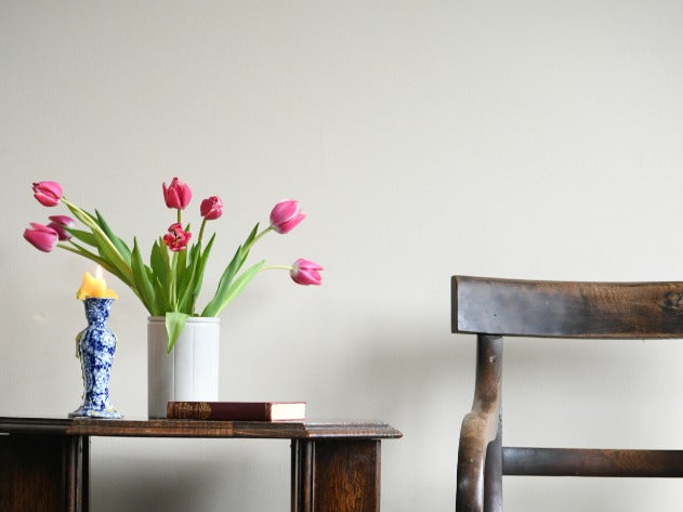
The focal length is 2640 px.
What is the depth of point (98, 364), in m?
3.561
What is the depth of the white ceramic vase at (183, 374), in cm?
358.1
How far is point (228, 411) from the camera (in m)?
3.458
